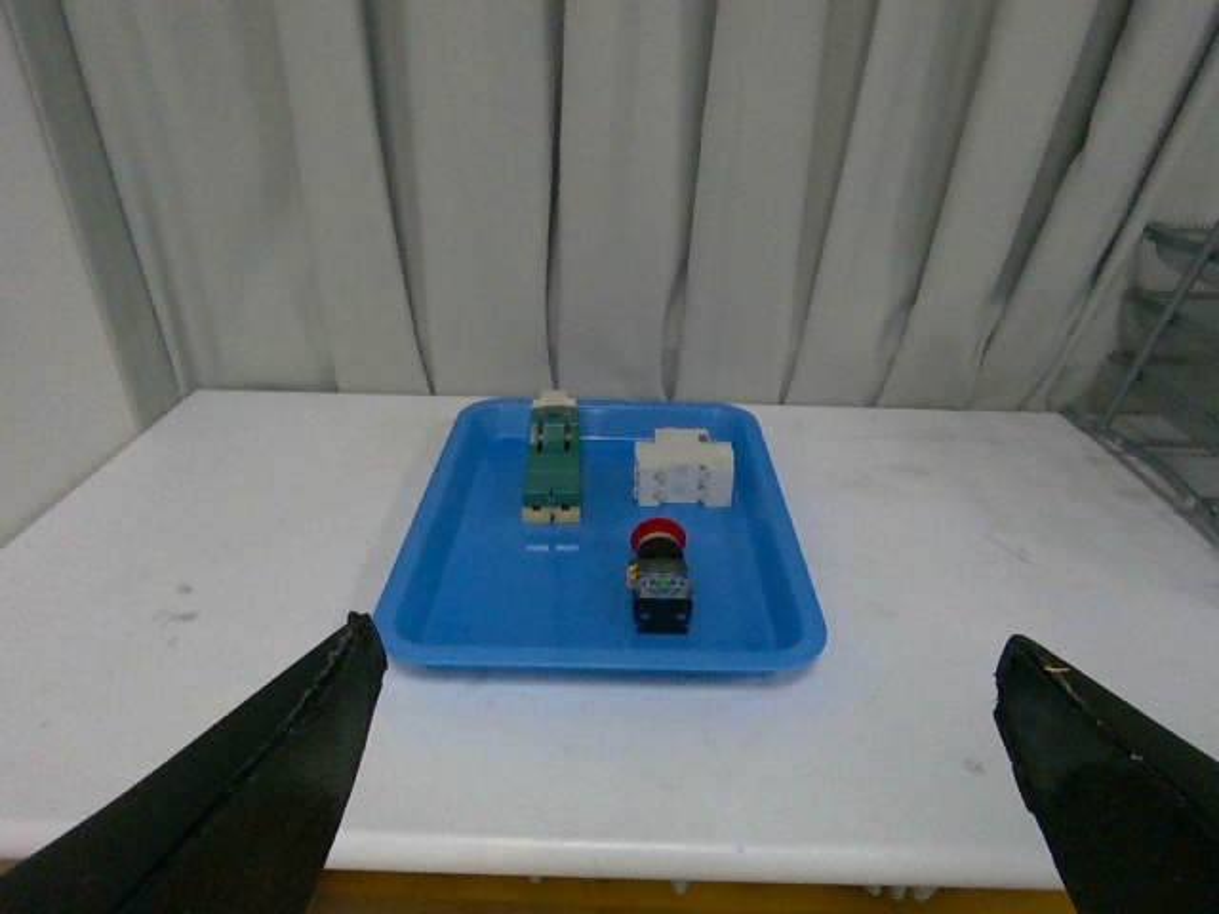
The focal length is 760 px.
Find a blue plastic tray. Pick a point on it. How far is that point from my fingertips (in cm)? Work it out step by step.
Where the fingertips would meet: pixel (675, 628), depth: about 10.2 cm
Blue plastic tray: pixel (488, 591), depth: about 51.2 cm
Ahead = object depth - fingertip depth = 51.2 - 10.2 = 41.0 cm
Right of the fingertips: about -9.0 cm
Down from the fingertips: about 6.1 cm
Distance = sqrt(ahead^2 + right^2 + down^2) = sqrt(41.0^2 + (-9.0)^2 + 6.1^2) = 42.4 cm
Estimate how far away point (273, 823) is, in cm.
7.5
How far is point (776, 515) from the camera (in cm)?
54.3
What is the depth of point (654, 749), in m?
0.403
